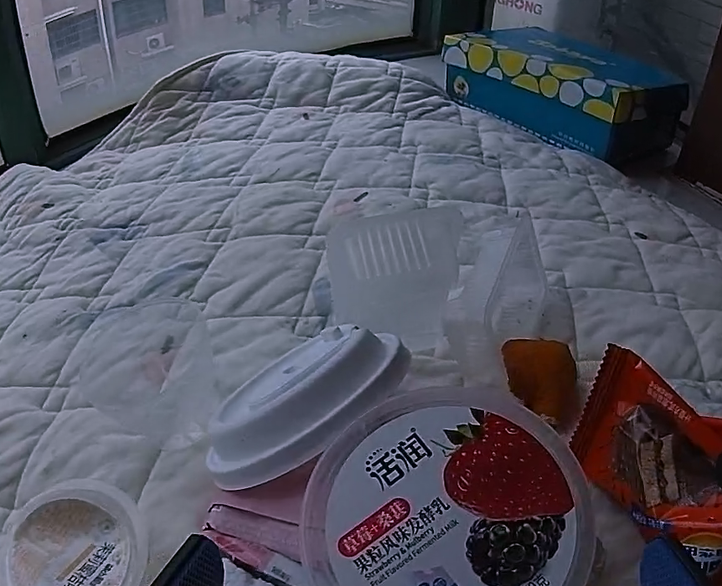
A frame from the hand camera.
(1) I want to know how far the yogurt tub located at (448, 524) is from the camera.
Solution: 134 millimeters.
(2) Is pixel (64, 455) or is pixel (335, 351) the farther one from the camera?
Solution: Pixel (64, 455).
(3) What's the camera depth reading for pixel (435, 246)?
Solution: 211 millimeters.
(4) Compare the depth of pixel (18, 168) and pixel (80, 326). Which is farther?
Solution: Pixel (18, 168).
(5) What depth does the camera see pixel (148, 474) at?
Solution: 217 millimeters.
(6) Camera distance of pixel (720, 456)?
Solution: 140 millimeters.
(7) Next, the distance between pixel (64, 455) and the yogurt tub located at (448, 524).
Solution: 201 millimeters.
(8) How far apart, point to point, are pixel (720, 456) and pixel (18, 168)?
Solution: 612 millimeters.
